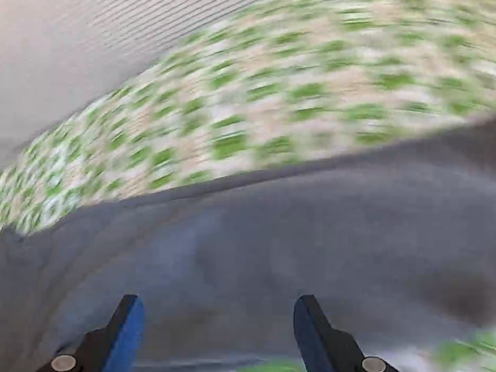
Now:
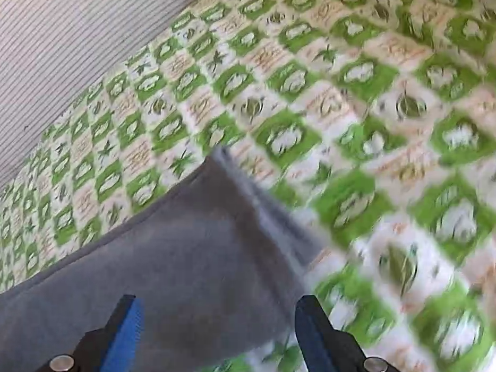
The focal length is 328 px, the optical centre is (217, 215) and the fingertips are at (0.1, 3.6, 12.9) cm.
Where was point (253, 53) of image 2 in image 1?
[475, 31]
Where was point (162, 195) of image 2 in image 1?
[412, 135]
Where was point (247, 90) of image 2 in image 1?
[479, 63]
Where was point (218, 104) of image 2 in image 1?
[451, 66]
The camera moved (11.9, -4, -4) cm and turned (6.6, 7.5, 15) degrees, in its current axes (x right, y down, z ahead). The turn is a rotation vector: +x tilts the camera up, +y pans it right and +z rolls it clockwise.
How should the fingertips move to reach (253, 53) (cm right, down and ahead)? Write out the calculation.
Match in image 1: (475, 31)
Lens distortion: too large to triangulate
Estimated depth ~ 26.0 cm
Right of the camera ~ 3.1 cm
Down from the camera ~ -14.2 cm
From the fingertips = (right, down, depth) - fingertips = (3.1, -14.2, 26.0) - (0.1, 3.6, 12.9) = (3.0, -17.8, 13.1) cm
Between the fingers? no
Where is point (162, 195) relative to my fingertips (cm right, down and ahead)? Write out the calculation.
Match in image 1: (412, 135)
Lens distortion: too large to triangulate
Estimated depth ~ 23.8 cm
Right of the camera = (x - centre x) * depth / focal length = (162 - 217) * 23.8 / 328 = -4.0 cm
Down from the camera = (y - centre y) * depth / focal length = (195 - 215) * 23.8 / 328 = -1.5 cm
From the fingertips = (right, down, depth) - fingertips = (-4.0, -1.5, 23.8) - (0.1, 3.6, 12.9) = (-4.1, -5.1, 10.9) cm
Between the fingers? no
